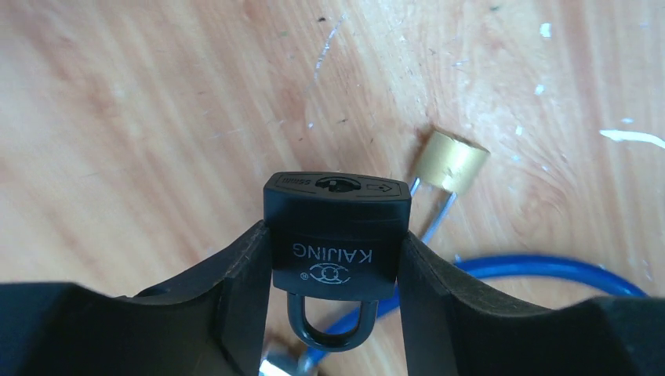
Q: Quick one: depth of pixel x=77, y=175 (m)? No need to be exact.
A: 0.21 m.
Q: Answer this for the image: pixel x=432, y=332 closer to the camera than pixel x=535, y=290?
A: Yep.
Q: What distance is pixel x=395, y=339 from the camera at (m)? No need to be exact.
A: 0.22 m.
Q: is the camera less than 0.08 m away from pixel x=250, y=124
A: Nope.
